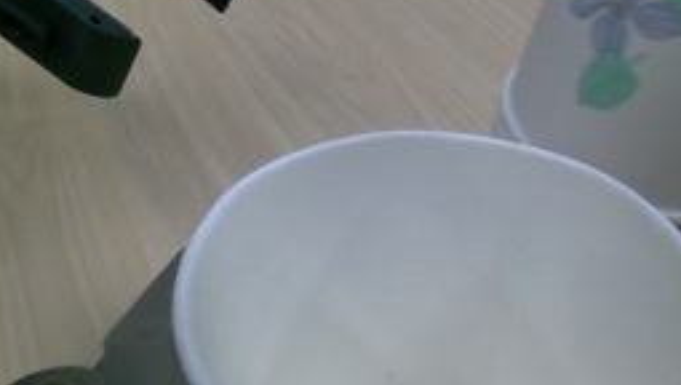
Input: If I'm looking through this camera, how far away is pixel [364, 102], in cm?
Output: I'd say 31 cm.
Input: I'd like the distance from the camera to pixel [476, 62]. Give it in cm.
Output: Its depth is about 34 cm.
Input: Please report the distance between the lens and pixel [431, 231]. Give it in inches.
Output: Maybe 4 in.
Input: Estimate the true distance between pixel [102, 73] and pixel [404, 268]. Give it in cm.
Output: Straight line: 11 cm.
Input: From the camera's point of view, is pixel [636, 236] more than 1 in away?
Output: yes
